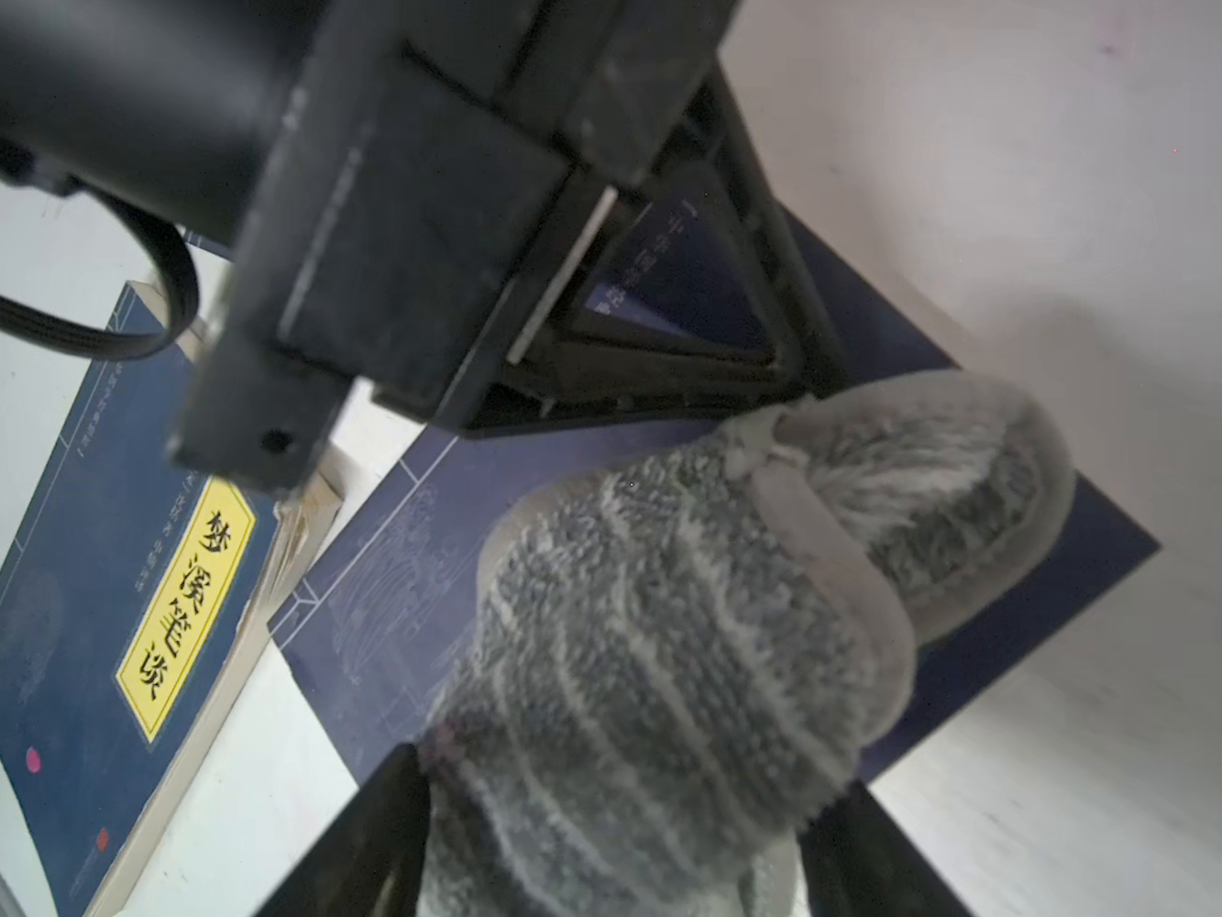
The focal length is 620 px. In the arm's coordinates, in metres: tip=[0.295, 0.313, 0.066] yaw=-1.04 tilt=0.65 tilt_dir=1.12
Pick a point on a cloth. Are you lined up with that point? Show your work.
Cloth: pixel (668, 625)
Spot straight below the gripper: (594, 783)
Error right in the picture ~ 0.015 m
Error up in the picture ~ 0.025 m
Picture right, in the arm's axes = (cos(yaw), sin(yaw)) = (cos(-1.04), sin(-1.04)) = (0.506, -0.862)
Picture up, in the arm's axes = (-sin(yaw), cos(yaw)) = (0.862, 0.506)
Move = error right * picture right + error up * picture up = 0.015 * (0.506, -0.862) + 0.025 * (0.862, 0.506) = (0.029, 0.000) m
New position = tip + move = (0.295, 0.313) + (0.029, 0.000) = (0.324, 0.313) m
Length of the move = sqrt(0.029**2 + 0.000**2) = 0.029 m
Lined up (within 0.02 m)? 0.029 >= 0.02, so no
